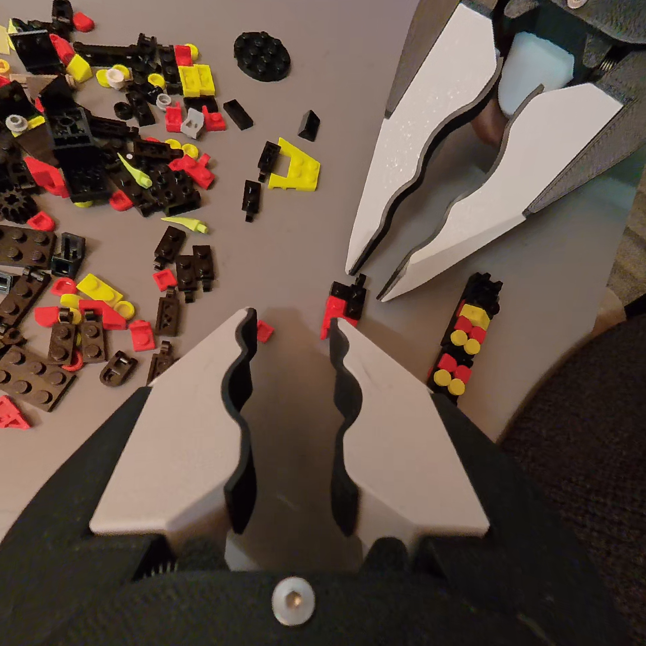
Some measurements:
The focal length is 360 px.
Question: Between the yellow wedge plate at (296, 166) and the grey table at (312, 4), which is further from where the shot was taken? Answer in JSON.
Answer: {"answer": "grey table"}

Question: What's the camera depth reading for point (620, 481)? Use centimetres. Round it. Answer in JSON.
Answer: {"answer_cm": 15}

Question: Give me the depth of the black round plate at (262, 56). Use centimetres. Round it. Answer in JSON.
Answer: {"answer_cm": 22}

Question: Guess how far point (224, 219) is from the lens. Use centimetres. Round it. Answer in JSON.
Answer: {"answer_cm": 18}

